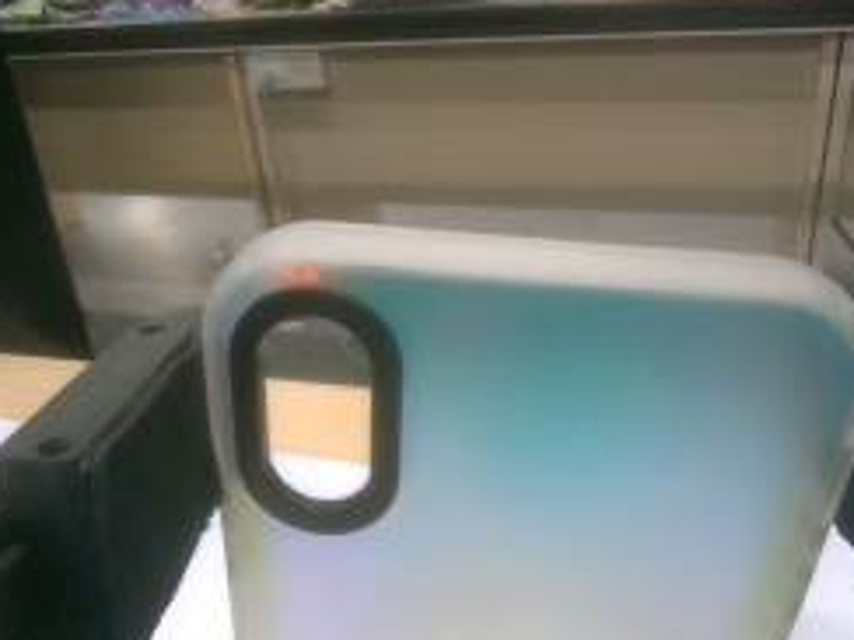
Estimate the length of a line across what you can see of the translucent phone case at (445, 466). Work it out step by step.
True size ≈ 6.8 cm
Edge pixels: (218, 466), (852, 466)
Apparent size = 852 − 218 = 634 px
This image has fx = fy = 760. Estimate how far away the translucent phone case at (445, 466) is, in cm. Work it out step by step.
Distance = focal length × true size / apparent size = 760 × 6.8 / 634 = 8.2 cm
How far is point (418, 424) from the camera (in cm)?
8.0
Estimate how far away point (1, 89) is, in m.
1.261
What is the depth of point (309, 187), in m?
1.751
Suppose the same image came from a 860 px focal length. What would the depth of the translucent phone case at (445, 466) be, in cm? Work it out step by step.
Distance = focal length × true size / apparent size = 860 × 6.8 / 634 = 9.2 cm
